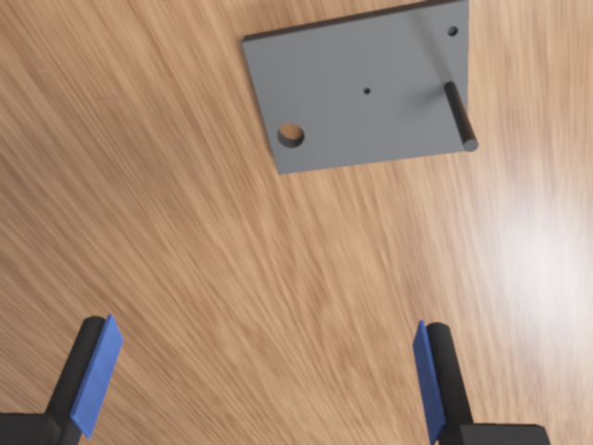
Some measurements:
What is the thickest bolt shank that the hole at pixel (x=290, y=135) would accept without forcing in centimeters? 1.8cm.
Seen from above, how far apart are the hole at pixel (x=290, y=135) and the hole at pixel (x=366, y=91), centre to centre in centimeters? 5.6cm.
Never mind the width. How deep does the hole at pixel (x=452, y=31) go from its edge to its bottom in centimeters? 0.6cm.
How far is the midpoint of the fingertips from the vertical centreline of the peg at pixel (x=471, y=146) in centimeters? 8.0cm.
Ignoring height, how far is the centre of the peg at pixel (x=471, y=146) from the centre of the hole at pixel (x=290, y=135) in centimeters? 10.0cm.
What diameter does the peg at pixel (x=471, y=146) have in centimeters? 0.7cm.
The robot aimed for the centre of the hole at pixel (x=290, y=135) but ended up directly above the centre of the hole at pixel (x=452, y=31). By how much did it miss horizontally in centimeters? 11.1cm.
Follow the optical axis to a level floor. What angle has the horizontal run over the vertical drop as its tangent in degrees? 40°.
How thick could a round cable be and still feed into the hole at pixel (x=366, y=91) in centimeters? 0.4cm.
